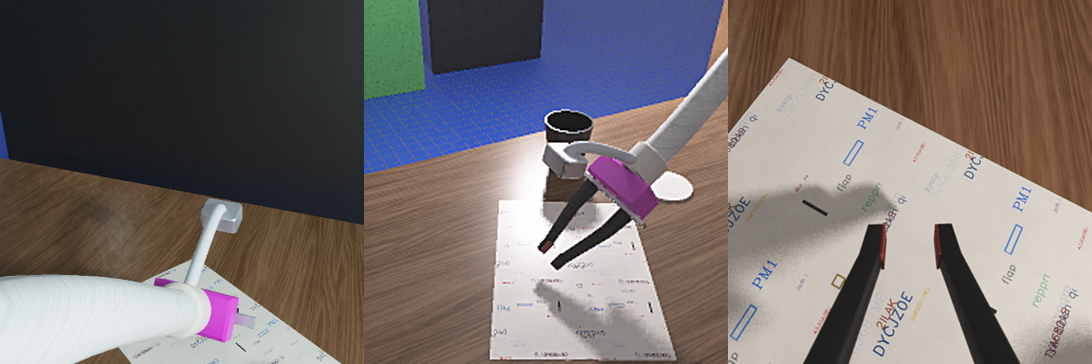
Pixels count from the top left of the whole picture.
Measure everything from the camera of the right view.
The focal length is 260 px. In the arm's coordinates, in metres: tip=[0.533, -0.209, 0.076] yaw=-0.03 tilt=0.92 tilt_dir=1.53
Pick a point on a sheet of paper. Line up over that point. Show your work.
Sheet of paper: pixel (908, 182)
Spot straight below the gripper: (909, 234)
Gap right in the image: about 0.000 m
Gap up in the image: about 0.033 m
Image right, in the arm's axes = (cos(yaw), sin(yaw)) = (cos(-0.03), sin(-0.03)) = (1.000, -0.030)
Image up, in the arm's axes = (-sin(yaw), cos(yaw)) = (0.030, 1.000)
Move = gap right * image right + gap up * image up = 0.000 * (1.000, -0.030) + 0.033 * (0.030, 1.000) = (0.001, 0.033) m
Target = tip + move = (0.533, -0.209) + (0.001, 0.033) = (0.534, -0.176) m
Length of the move = sqrt(0.001^2 + 0.033^2) = 0.033 m
Lined up to begin with (within 0.02 m)? 0.033 >= 0.02, so no
